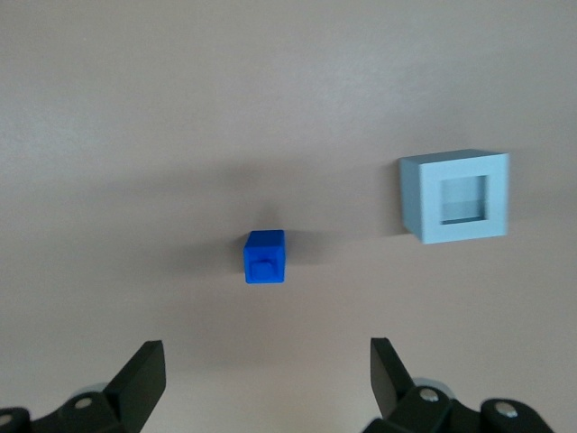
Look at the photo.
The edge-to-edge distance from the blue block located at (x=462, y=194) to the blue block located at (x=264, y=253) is 6in.
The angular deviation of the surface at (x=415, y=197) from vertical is 1 deg.
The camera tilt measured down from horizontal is 76 deg.
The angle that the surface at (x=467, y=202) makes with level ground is 4 deg.
